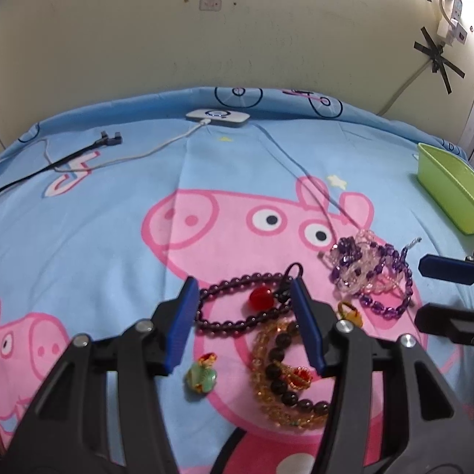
Q: Out of the white charger box at (218, 117) and the red bead at (259, 297), which one is the farther away?
A: white charger box
Q: From where this photo was taken, how far away is the green pendant at (201, 379), in meters?
A: 0.09
